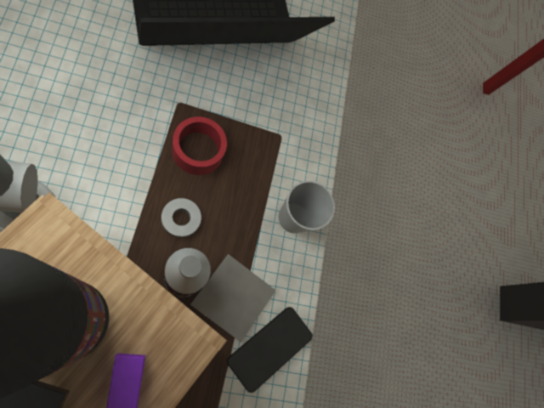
Between the tile at pixel x=233, y=297 and the bottle at pixel x=186, y=272, the more distant from the lens is the tile.
The depth at the cup at pixel x=307, y=207 is 83.0 centimeters.
From the bottle at pixel x=186, y=272 to the tile at pixel x=233, y=297 it is 19.2 centimeters.
